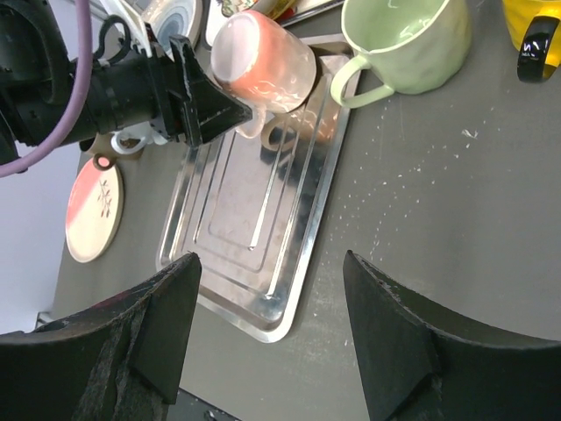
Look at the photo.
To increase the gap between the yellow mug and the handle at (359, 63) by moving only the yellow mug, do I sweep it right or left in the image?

Right

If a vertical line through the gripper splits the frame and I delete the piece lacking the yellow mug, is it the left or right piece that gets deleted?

Left

